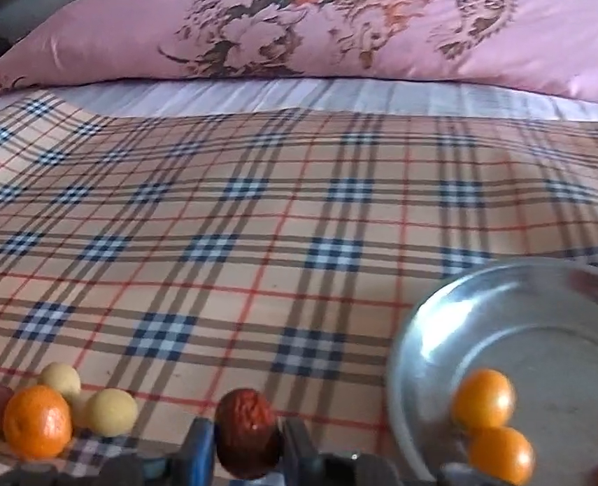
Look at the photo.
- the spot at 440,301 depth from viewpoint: 0.307m
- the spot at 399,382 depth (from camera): 0.260m
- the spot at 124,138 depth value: 0.668m
